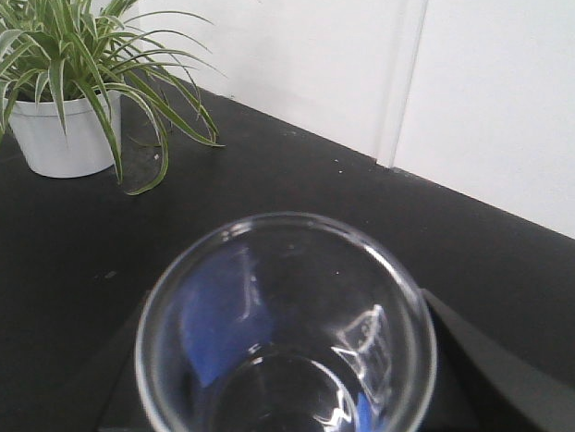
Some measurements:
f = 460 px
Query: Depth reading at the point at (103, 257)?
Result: ~58.0 centimetres
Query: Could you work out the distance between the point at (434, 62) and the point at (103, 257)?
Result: ~55.5 centimetres
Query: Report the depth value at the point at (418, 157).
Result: ~79.4 centimetres
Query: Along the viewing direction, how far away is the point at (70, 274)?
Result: ~55.3 centimetres
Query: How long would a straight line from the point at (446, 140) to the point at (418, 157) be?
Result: ~6.1 centimetres
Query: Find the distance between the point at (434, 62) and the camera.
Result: ~70.9 centimetres
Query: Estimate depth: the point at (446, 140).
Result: ~74.7 centimetres
